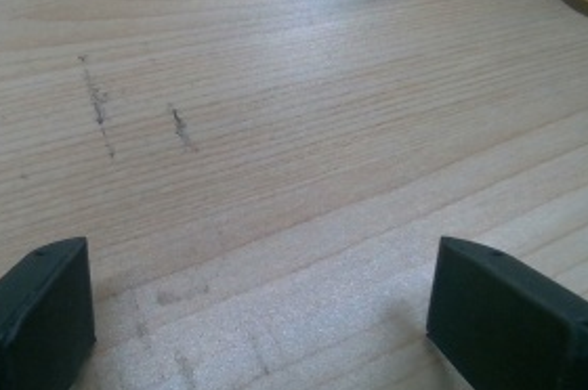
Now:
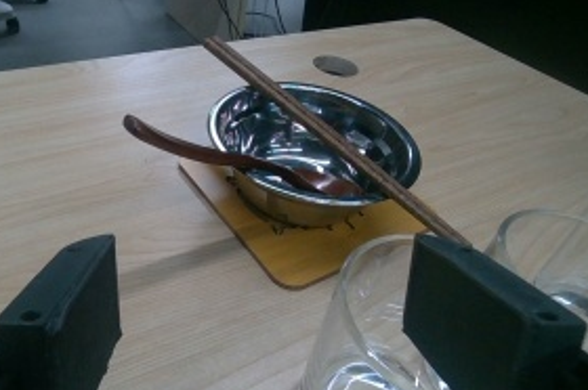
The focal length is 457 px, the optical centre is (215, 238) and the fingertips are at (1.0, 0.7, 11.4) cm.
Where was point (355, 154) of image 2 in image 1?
out of view
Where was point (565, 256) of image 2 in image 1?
out of view
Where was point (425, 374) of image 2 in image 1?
out of view
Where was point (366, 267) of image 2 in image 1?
out of view
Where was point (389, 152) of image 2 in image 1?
out of view
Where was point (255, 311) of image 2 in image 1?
[551, 47]
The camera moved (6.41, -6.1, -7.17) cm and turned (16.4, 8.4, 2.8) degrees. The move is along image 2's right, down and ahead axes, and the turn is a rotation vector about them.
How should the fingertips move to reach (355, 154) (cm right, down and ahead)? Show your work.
In image 1: out of view, so can't triangulate
Estimated depth ~ 26.6 cm
Right of the camera = (x - centre x) * depth / focal length = (355 - 215) * 26.6 / 457 = 8.1 cm
Down from the camera = (y - centre y) * depth / focal length = (154 - 238) * 26.6 / 457 = -4.9 cm
From the fingertips = (right, down, depth) - fingertips = (8.1, -4.9, 26.6) - (1.0, 0.7, 11.4) = (7.1, -5.6, 15.2) cm
Would the fingertips close on that exact spot? no
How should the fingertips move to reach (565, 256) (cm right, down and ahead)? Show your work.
In image 1: out of view, so can't triangulate
Estimated depth ~ 20.8 cm
Right of the camera ~ 16.1 cm
Down from the camera ~ 0.8 cm
From the fingertips = (right, down, depth) - fingertips = (16.1, 0.8, 20.8) - (1.0, 0.7, 11.4) = (15.1, 0.1, 9.4) cm
Would the fingertips close on that exact spot? no
